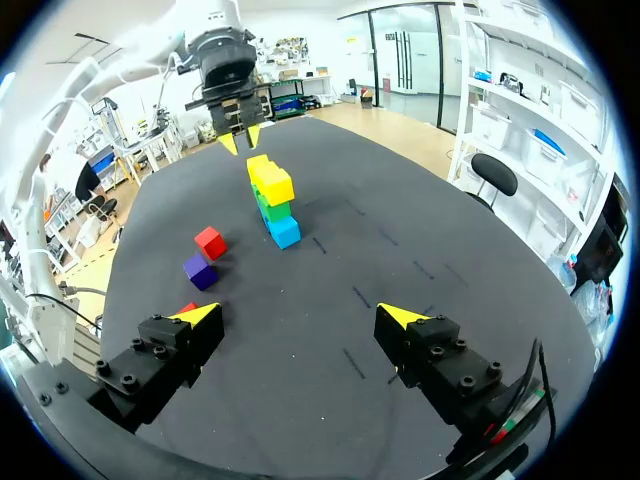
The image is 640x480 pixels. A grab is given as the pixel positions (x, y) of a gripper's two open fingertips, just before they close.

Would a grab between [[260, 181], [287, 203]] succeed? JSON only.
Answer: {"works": false, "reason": "finger_hits_object"}

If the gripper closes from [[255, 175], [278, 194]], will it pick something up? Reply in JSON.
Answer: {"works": false, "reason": "finger_hits_object"}

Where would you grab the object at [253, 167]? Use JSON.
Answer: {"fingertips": [[245, 202], [297, 181]]}

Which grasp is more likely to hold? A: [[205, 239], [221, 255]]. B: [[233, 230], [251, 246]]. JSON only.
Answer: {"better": "A", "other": "misses"}

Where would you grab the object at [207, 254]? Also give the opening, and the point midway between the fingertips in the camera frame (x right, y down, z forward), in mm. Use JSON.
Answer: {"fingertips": [[194, 243], [239, 241]], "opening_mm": 79, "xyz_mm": [-132, 14, 288]}

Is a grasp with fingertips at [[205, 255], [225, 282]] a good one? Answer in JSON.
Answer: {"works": false, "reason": "blocked"}

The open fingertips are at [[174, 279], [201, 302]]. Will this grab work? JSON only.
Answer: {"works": false, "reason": "slips"}

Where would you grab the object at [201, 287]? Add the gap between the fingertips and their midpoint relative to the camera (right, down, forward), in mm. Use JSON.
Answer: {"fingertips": [[188, 286], [218, 264]], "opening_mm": 52, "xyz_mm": [-133, 55, 247]}

